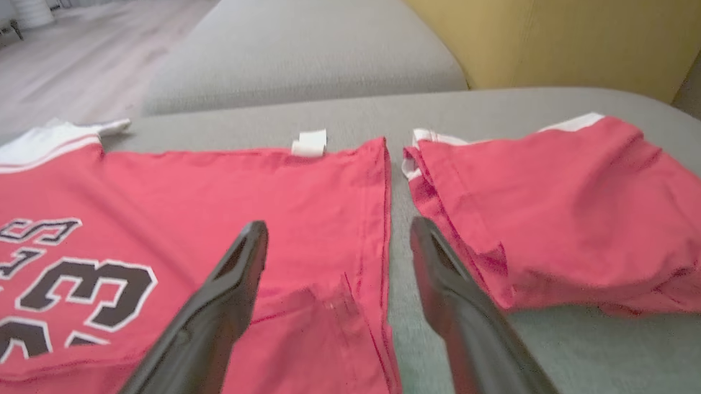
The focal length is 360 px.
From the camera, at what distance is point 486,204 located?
0.709 ft

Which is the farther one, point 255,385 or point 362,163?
point 362,163

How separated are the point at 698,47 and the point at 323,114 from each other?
0.56 m

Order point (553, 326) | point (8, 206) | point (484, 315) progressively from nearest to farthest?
point (484, 315)
point (553, 326)
point (8, 206)

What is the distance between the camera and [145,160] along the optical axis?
29.8 centimetres

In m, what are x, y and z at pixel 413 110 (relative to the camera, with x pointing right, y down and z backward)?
(0.065, -0.090, -0.376)

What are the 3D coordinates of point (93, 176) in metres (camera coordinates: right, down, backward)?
(-0.207, -0.017, -0.274)

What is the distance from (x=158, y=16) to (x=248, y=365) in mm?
3028

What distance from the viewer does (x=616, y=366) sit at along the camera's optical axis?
0.17 m

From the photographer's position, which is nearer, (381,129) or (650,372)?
(650,372)

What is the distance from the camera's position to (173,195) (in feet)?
0.86

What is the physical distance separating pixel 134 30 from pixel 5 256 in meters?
2.59

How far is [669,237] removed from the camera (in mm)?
172

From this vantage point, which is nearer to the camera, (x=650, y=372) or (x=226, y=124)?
(x=650, y=372)

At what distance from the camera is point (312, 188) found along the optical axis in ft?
0.86

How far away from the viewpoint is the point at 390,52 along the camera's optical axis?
597mm

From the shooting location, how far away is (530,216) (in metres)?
0.20

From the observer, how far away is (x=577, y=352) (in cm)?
17.4

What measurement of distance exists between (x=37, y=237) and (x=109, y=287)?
92mm

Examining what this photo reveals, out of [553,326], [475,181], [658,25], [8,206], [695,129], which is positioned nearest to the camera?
[553,326]

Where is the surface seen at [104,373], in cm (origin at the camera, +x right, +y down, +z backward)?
(-11.7, 8.4, -16.0)

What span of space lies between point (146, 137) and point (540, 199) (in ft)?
1.17

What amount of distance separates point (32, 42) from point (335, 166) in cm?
302.8
